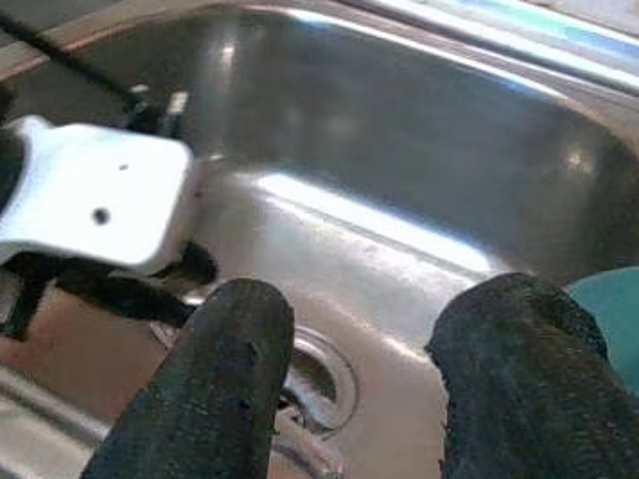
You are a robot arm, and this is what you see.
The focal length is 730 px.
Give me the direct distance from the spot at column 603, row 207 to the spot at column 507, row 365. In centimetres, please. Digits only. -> 39.2
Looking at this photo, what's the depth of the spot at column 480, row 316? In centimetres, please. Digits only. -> 9.0
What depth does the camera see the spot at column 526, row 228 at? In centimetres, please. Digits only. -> 50.0
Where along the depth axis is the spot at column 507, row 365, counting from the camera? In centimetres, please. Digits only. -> 7.8
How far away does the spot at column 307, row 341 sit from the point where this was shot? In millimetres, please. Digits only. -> 474
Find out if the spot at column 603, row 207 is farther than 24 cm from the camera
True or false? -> True.
